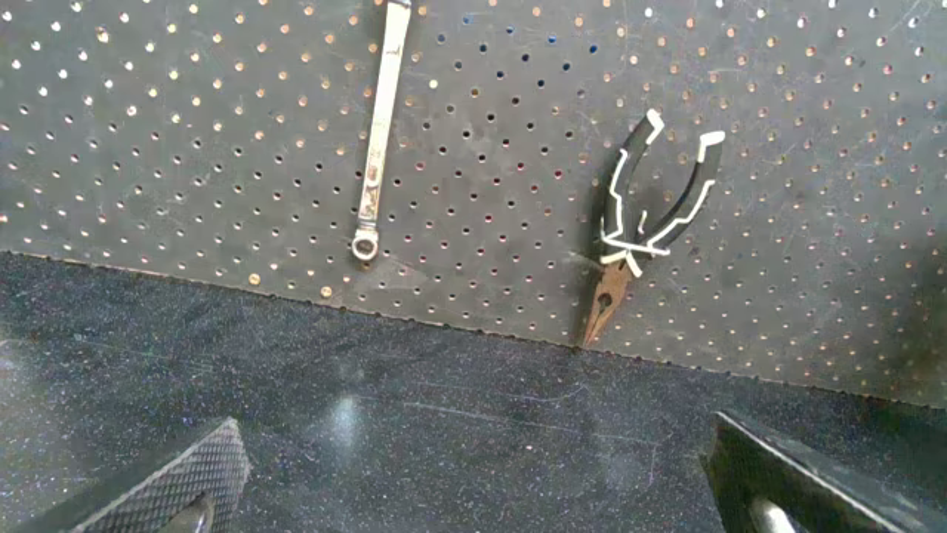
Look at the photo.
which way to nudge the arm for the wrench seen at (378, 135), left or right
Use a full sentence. In the photo, the wrench seen at (378, 135) is found to the left of the gripper.
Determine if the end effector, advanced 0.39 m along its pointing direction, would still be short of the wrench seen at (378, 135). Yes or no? no
